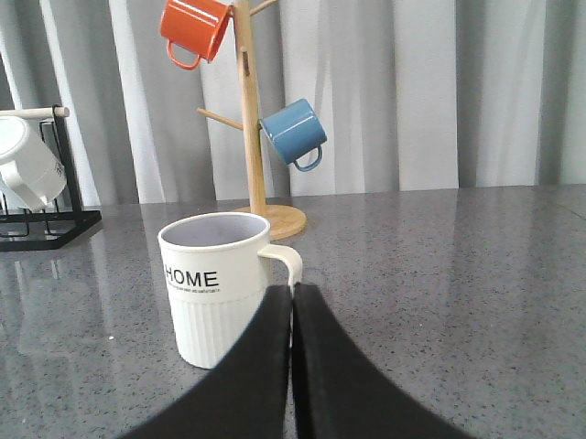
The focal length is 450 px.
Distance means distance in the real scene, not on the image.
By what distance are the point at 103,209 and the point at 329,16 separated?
1.533 ft

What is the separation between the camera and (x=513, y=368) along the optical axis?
313 mm

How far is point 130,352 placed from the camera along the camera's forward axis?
0.36 m

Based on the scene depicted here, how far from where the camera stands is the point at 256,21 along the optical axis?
71.0 cm

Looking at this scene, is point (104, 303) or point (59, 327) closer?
point (59, 327)

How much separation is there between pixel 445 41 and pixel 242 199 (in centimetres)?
40.9

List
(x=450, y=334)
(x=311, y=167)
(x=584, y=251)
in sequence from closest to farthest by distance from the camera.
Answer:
1. (x=450, y=334)
2. (x=584, y=251)
3. (x=311, y=167)

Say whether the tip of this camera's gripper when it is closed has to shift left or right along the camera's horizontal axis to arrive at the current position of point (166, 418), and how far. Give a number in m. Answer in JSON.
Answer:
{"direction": "left", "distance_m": 0.020}

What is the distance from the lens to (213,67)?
0.72 m

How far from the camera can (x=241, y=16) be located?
55.1cm

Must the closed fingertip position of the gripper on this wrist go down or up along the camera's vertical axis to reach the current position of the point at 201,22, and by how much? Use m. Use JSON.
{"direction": "up", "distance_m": 0.254}

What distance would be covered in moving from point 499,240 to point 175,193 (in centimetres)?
53.6

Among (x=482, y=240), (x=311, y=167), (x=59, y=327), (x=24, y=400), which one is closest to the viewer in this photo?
(x=24, y=400)

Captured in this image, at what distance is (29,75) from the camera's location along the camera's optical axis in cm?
76.6

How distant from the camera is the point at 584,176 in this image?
73.8 cm

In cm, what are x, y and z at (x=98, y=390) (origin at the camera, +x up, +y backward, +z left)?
(-12.5, -31.3, 13.2)

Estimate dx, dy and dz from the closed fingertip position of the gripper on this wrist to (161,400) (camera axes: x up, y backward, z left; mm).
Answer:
(-95, -184, 88)

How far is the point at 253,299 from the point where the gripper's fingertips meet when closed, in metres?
0.21

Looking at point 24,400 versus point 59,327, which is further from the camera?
point 59,327

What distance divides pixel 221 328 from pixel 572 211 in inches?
20.94

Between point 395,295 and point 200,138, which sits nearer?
point 395,295

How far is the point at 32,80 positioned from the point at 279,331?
0.84 meters

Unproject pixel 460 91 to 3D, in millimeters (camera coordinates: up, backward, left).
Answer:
(186, -714, -268)

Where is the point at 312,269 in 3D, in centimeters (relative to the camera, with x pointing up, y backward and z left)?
(-6.6, -48.8, -2.5)

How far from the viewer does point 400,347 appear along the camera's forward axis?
342 millimetres

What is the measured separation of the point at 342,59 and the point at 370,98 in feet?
0.25

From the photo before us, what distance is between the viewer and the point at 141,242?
59.0cm
